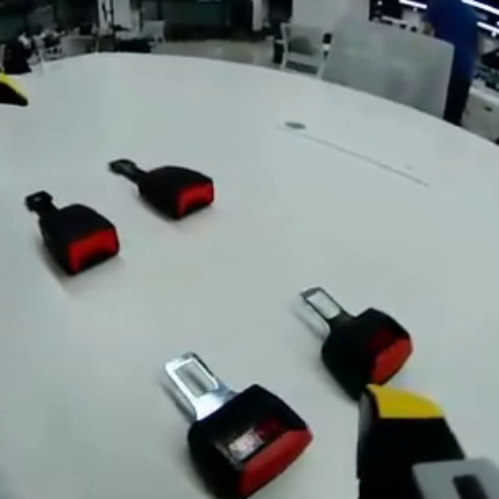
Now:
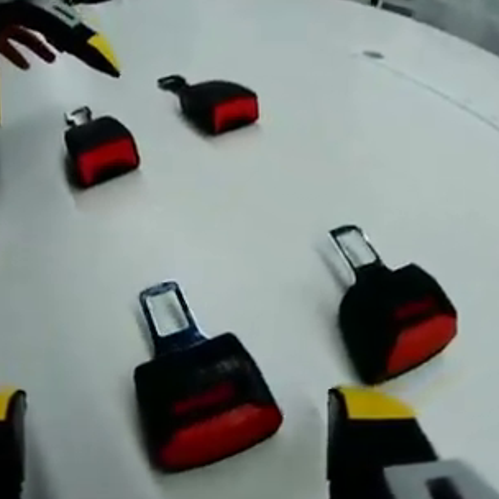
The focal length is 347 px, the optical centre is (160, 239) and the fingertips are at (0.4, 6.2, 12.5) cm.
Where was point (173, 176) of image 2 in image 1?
[149, 259]
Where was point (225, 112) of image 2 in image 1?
[188, 198]
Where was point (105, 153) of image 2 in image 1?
[90, 243]
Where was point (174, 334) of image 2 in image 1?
[207, 394]
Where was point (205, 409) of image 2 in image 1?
[261, 441]
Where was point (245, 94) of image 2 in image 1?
[202, 179]
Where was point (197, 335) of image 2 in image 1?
[228, 391]
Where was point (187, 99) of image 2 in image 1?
[145, 184]
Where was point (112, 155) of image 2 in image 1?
[96, 244]
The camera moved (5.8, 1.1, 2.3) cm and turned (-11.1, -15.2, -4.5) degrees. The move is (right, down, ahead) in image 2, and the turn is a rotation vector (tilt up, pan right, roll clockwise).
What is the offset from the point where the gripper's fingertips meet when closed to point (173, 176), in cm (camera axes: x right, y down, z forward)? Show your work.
In image 1: (149, 259)
Lens distortion: small
Corrected for the turn = (149, 259) rotated by (11.1, 15.2, 4.5) degrees = (244, 194)
Shift in x = 244 - 173 = 71 px
Pixels from centre = 244 - 160 = 84 px
Depth = (focal length · move right - pixels from centre · move ahead) / shift = (347 · 5.8 - 84 · 2.3) / 71 = (2012.6 - 193.2) / 71 = 1819.4 / 71 = 25.6 cm
Right of the camera = (x - centre x) · depth / focal length = (173 - 160) · 25.6 / 347 = 1.0 cm
Down from the camera = (y - centre y) · depth / focal length = (176 - 239) · 25.6 / 347 = -4.6 cm
From the fingertips = (right, down, depth) - fingertips = (1.0, -4.6, 25.6) - (0.4, 6.2, 12.5) = (0.6, -10.8, 13.1) cm
If I closed now, would that point be between the fingertips? no
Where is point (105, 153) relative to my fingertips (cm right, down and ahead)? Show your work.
In image 1: (90, 243)
Lens distortion: small
Corrected for the turn = (90, 243) rotated by (11.1, 15.2, 4.5) degrees = (185, 173)
Shift in x = 185 - 105 = 80 px
Pixels from centre = 185 - 160 = 25 px
Depth = (focal length · move right - pixels from centre · move ahead) / shift = (347 · 5.8 - 25 · 2.3) / 80 = (2012.6 - 57.5) / 80 = 1955.1 / 80 = 24.4 cm
Right of the camera ≈ -3.9 cm
Down from the camera ≈ -6.3 cm
From the fingertips = (right, down, depth) - fingertips = (-3.9, -6.3, 24.4) - (0.4, 6.2, 12.5) = (-4.3, -12.5, 11.9) cm
If I closed now, would that point be between the fingertips? no
